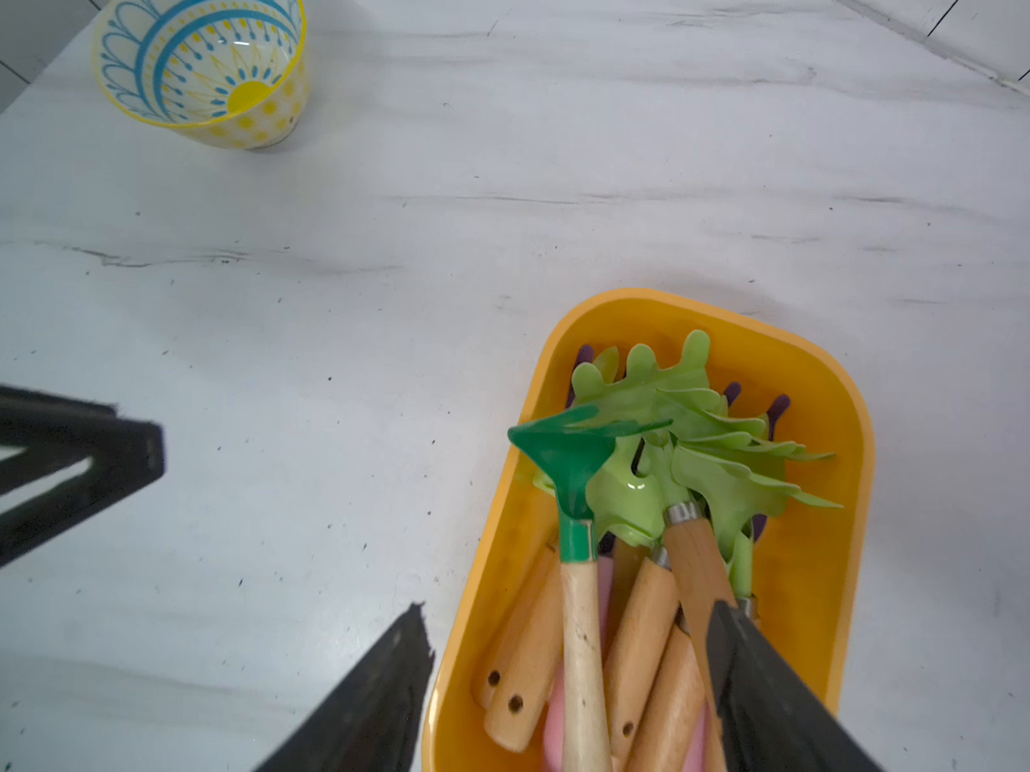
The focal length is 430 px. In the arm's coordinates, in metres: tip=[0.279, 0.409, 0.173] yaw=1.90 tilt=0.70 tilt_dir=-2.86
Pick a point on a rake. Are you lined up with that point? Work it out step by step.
Rake: pixel (581, 641)
Spot straight below the gripper: (570, 567)
Offset right in the image ≈ 0.005 m
Offset up in the image ≈ -0.026 m
Image right, in the arm's axes = (cos(yaw), sin(yaw)) = (cos(1.90), sin(1.90)) = (-0.323, 0.946)
Image up, in the arm's axes = (-sin(yaw), cos(yaw)) = (-0.946, -0.323)
Move = offset right × image right + offset up × image up = 0.005 × (-0.323, 0.946) + (-0.026) × (-0.946, -0.323) = (0.023, 0.013) m
Goal = tip + move = (0.279, 0.409) + (0.023, 0.013) = (0.302, 0.422) m
Length of the move = √(0.023² + 0.013²) = 0.026 m
Lined up (within 0.02 m)? 0.026 ≥ 0.02, so no
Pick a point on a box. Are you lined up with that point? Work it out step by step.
Box: pixel (855, 481)
Spot straight below the gripper: (570, 567)
Offset right in the image ≈ 0.124 m
Offset up in the image ≈ 0.034 m
Image right, in the arm's axes = (cos(yaw), sin(yaw)) = (cos(1.90), sin(1.90)) = (-0.323, 0.946)
Image up, in the arm's axes = (-sin(yaw), cos(yaw)) = (-0.946, -0.323)
Move = offset right × image right + offset up × image up = 0.124 × (-0.323, 0.946) + 0.034 × (-0.946, -0.323) = (-0.072, 0.106) m
Goal = tip + move = (0.279, 0.409) + (-0.072, 0.106) = (0.207, 0.515) m
Length of the move = √((-0.072)² + 0.106²) = 0.128 m
Lined up (within 0.02 m)? 0.128 ≥ 0.02, so no
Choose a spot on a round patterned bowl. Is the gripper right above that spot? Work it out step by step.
Round patterned bowl: pixel (203, 66)
Spot straight below the gripper: (570, 567)
Offset right in the image ≈ -0.266 m
Offset up in the image ≈ 0.308 m
Image right, in the arm's axes = (cos(yaw), sin(yaw)) = (cos(1.90), sin(1.90)) = (-0.323, 0.946)
Image up, in the arm's axes = (-sin(yaw), cos(yaw)) = (-0.946, -0.323)
Move = offset right × image right + offset up × image up = -0.266 × (-0.323, 0.946) + 0.308 × (-0.946, -0.323) = (-0.205, -0.351) m
Goal = tip + move = (0.279, 0.409) + (-0.205, -0.351) = (0.074, 0.058) m
Length of the move = √((-0.205)² + (-0.351)²) = 0.406 m
Lined up (within 0.02 m)? 0.406 ≥ 0.02, so no
